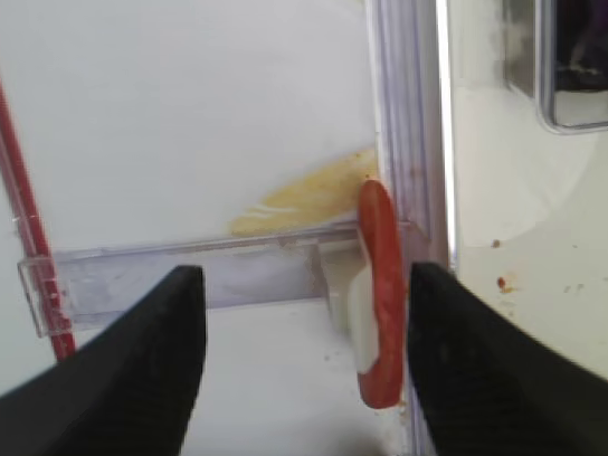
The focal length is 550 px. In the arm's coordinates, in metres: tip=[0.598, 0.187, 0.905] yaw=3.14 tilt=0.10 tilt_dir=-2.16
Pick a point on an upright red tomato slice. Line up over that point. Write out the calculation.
Upright red tomato slice: pixel (381, 305)
Going straight down, the gripper lands at: (287, 160)
Error right in the picture: about 0.033 m
Error up in the picture: about -0.045 m
Picture right, in the arm's axes = (cos(yaw), sin(yaw)) = (cos(3.14), sin(3.14)) = (-1.000, 0.002)
Picture up, in the arm's axes = (-sin(yaw), cos(yaw)) = (-0.002, -1.000)
Move = error right * picture right + error up * picture up = 0.033 * (-1.000, 0.002) + (-0.045) * (-0.002, -1.000) = (-0.033, 0.045) m
Target = tip + move = (0.598, 0.187) + (-0.033, 0.045) = (0.565, 0.232) m
Distance to move = sqrt((-0.033)^2 + 0.045^2) = 0.056 m
Lined up already (within 0.02 m)? 0.056 >= 0.02, so no
